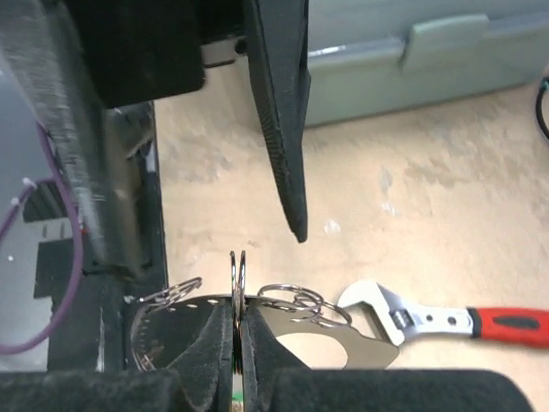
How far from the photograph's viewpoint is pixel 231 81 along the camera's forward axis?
0.631 m

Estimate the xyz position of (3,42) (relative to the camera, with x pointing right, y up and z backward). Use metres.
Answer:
(-0.069, 0.041, -0.109)

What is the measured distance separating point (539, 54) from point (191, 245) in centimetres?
50.0

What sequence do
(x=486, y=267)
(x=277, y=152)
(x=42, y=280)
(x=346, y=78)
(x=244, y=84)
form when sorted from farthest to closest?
(x=244, y=84), (x=346, y=78), (x=486, y=267), (x=42, y=280), (x=277, y=152)

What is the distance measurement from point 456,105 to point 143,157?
0.415m

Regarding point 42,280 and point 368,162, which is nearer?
point 42,280

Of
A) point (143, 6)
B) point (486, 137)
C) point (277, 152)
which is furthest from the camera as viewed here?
point (486, 137)

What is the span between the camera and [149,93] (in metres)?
0.171

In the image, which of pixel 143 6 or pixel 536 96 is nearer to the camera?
pixel 143 6

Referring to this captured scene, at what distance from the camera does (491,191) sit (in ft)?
1.739

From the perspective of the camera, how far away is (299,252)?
0.467m

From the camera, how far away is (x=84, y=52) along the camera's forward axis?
0.151 m

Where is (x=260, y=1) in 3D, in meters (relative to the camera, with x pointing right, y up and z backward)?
(-0.004, 0.053, -0.117)

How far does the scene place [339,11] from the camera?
1.503ft

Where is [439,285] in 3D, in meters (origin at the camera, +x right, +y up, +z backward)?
(0.162, -0.079, -0.451)

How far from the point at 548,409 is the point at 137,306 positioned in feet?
1.222

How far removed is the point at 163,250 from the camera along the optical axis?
0.459 metres

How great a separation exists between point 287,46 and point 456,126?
0.529m

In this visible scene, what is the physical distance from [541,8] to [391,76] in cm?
18.6

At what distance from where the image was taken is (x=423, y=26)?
1.588 feet

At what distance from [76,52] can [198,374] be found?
10.3 cm

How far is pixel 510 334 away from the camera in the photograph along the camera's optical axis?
40.7cm

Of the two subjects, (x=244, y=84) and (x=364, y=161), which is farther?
(x=244, y=84)
